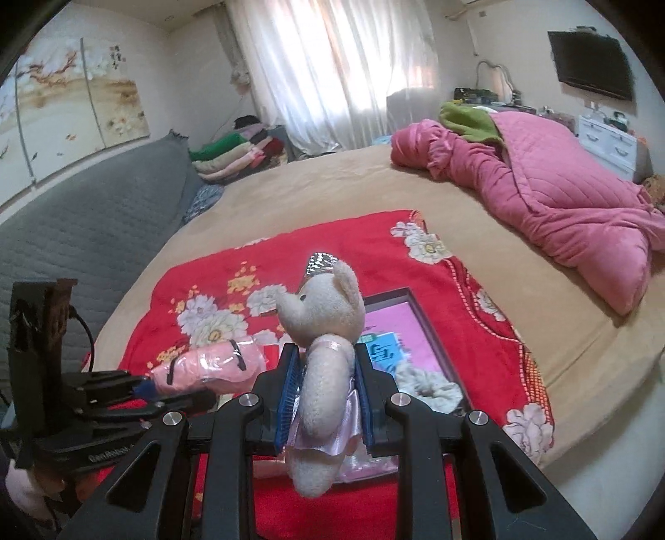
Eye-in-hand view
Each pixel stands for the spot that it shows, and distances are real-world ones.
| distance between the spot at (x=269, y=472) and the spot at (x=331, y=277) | 0.29 m |
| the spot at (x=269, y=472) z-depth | 0.25 m |
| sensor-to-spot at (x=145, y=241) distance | 1.02 m |
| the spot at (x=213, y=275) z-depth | 0.71 m |
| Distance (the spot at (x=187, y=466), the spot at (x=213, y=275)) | 0.73 m |
